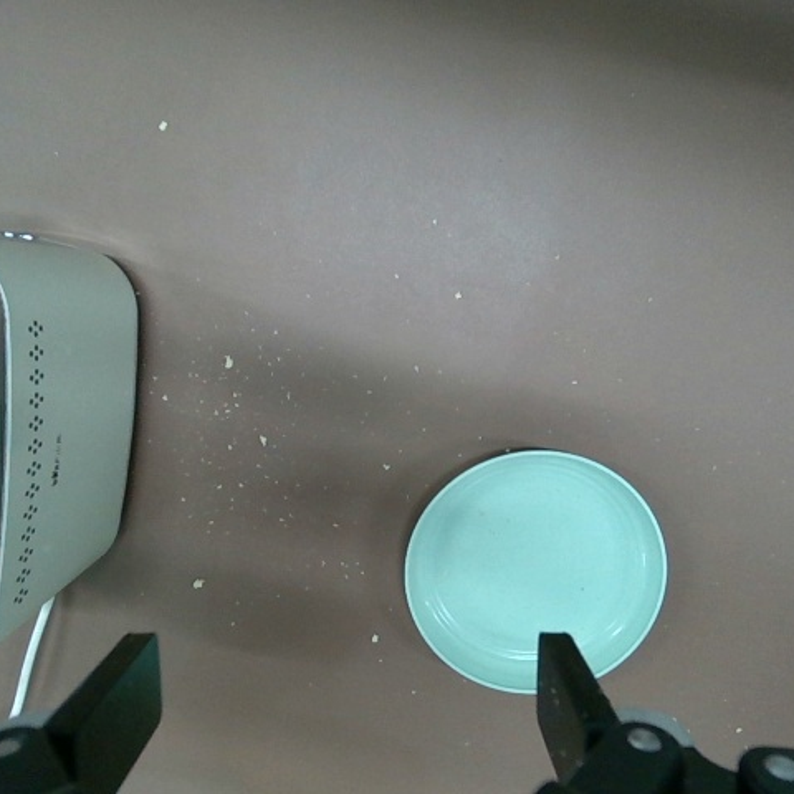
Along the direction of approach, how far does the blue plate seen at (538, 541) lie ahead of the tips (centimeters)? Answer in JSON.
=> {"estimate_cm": 33.5}
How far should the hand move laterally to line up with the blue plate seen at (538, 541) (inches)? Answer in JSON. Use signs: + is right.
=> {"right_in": 5.0}
